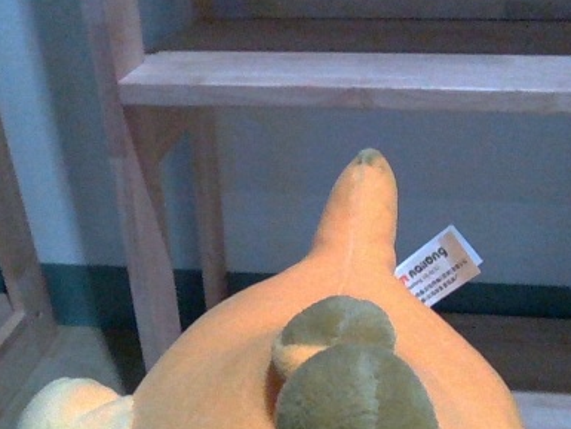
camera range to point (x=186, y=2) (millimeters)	646
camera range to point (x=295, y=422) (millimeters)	70
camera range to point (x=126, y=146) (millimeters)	477
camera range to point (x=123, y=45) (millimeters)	470
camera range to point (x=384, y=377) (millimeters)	70
